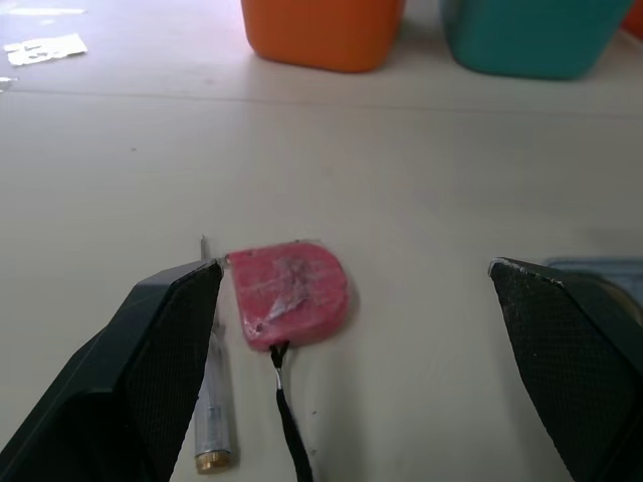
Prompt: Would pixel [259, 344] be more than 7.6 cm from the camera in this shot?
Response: yes

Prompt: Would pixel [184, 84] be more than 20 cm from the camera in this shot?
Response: yes

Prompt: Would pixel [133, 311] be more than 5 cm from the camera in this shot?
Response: yes

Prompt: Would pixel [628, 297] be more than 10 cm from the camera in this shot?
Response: yes

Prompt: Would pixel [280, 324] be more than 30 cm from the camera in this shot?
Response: no

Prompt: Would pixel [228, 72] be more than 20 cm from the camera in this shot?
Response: yes

